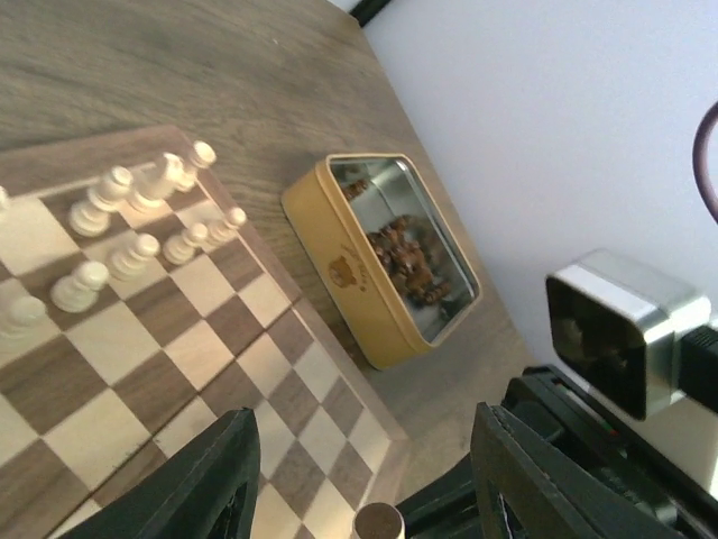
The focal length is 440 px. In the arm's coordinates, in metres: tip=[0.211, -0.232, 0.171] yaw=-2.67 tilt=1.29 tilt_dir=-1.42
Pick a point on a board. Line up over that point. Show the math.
Board: pixel (113, 384)
Where the gripper would land: (99, 526)
Gap right in the image ~ -0.014 m, ignoring height (the point only appears right of the landing spot because of the viewpoint)
Gap up in the image ~ 0.053 m
Image right, in the arm's axes = (cos(yaw), sin(yaw)) = (cos(-2.67), sin(-2.67)) = (-0.891, -0.454)
Image up, in the arm's axes = (-sin(yaw), cos(yaw)) = (0.454, -0.891)
Move = gap right * image right + gap up * image up = -0.014 * (-0.891, -0.454) + 0.053 * (0.454, -0.891) = (0.037, -0.041) m
Goal = tip + move = (0.211, -0.232) + (0.037, -0.041) = (0.248, -0.273) m
Length of the move = sqrt(0.037**2 + (-0.041)**2) = 0.055 m
Lined up before moving (within 0.02 m)? 0.055 >= 0.02, so no
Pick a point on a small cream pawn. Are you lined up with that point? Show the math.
Small cream pawn: pixel (181, 246)
Where the gripper would land: (99, 526)
Gap right in the image ~ -0.011 m, ignoring height (the point only appears right of the landing spot because of the viewpoint)
Gap up in the image ~ 0.132 m
Image right, in the arm's axes = (cos(yaw), sin(yaw)) = (cos(-2.67), sin(-2.67)) = (-0.891, -0.454)
Image up, in the arm's axes = (-sin(yaw), cos(yaw)) = (0.454, -0.891)
Move = gap right * image right + gap up * image up = -0.011 * (-0.891, -0.454) + 0.132 * (0.454, -0.891) = (0.070, -0.113) m
Goal = tip + move = (0.211, -0.232) + (0.070, -0.113) = (0.281, -0.345) m
Length of the move = sqrt(0.070**2 + (-0.113)**2) = 0.133 m
Lined up (within 0.02 m)? 0.133 >= 0.02, so no
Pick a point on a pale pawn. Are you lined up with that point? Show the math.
Pale pawn: pixel (128, 261)
Where the gripper would land: (99, 526)
Gap right in the image ~ -0.032 m, ignoring height (the point only appears right of the landing spot because of the viewpoint)
Gap up in the image ~ 0.106 m
Image right, in the arm's axes = (cos(yaw), sin(yaw)) = (cos(-2.67), sin(-2.67)) = (-0.891, -0.454)
Image up, in the arm's axes = (-sin(yaw), cos(yaw)) = (0.454, -0.891)
Move = gap right * image right + gap up * image up = -0.032 * (-0.891, -0.454) + 0.106 * (0.454, -0.891) = (0.077, -0.080) m
Goal = tip + move = (0.211, -0.232) + (0.077, -0.080) = (0.288, -0.312) m
Length of the move = sqrt(0.077**2 + (-0.080)**2) = 0.111 m
Lined up (within 0.02 m)? 0.111 >= 0.02, so no
